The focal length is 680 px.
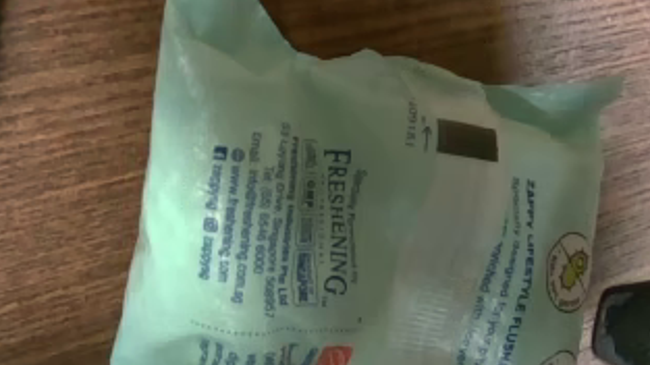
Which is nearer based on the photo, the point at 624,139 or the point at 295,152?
the point at 295,152

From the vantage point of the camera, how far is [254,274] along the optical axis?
0.087 meters

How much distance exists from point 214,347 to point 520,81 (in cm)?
7.7

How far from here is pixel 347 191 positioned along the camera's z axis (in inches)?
3.62

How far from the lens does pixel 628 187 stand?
0.500 ft

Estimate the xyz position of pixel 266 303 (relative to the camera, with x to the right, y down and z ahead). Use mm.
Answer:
(-8, 16, 89)

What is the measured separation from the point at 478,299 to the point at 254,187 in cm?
4.0

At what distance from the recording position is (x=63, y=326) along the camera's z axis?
0.097 meters

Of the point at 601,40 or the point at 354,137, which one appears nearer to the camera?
the point at 354,137

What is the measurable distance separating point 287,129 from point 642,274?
0.110m

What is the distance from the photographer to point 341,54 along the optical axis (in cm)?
11.0

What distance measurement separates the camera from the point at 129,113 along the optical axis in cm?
9.5

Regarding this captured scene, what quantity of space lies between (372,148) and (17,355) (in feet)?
0.195

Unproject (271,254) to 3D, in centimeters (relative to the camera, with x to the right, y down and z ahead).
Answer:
(-0.7, 0.9, 8.8)

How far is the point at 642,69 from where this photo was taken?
146mm

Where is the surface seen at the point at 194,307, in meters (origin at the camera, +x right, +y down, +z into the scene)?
(-0.017, 0.016, 0.087)

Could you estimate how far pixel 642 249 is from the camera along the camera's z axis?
0.159m

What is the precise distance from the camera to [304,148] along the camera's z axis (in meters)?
0.089

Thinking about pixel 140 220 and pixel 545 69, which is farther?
pixel 545 69

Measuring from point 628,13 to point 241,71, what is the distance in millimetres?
91

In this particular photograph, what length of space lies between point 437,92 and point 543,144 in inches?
0.78
